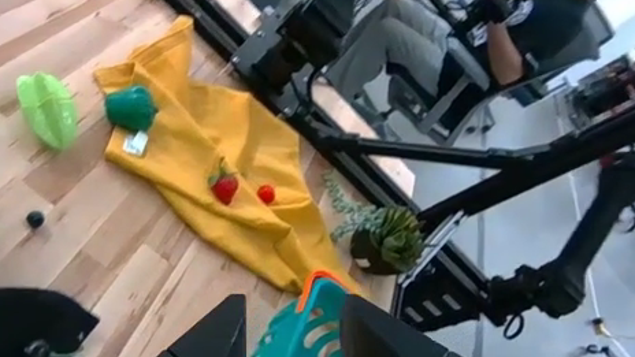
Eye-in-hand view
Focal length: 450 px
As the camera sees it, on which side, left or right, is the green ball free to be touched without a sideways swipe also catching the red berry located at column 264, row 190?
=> Left
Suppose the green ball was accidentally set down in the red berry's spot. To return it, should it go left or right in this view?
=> Left
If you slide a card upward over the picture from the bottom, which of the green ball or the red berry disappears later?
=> The green ball
